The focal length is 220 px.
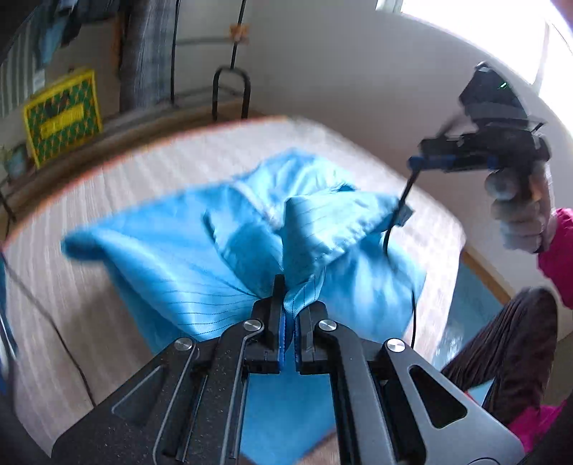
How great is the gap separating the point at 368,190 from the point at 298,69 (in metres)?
1.105

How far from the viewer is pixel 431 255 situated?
1.208 ft

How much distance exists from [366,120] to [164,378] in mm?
1278

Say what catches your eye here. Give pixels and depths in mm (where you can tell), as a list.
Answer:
- blue garment (229, 250)
- checked bed cover (118, 171): 359 mm

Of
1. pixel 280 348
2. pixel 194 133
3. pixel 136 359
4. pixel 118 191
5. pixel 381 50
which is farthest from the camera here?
pixel 381 50

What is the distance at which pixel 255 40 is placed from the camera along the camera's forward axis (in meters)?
1.120

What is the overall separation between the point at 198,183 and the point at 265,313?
0.346 m

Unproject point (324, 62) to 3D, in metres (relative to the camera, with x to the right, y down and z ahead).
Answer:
(0.214, -0.955, 0.989)

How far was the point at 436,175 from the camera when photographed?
0.912m

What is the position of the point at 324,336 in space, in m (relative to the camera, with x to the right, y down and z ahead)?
(0.014, 0.040, 0.073)

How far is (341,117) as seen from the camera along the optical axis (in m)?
1.134

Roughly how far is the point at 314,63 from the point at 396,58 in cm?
49.1

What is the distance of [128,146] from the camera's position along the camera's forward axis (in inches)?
36.27

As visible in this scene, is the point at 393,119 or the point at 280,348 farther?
the point at 393,119

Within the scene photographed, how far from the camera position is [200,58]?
0.964 meters

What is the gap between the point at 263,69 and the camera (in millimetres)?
1253

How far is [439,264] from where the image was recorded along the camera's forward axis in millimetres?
359
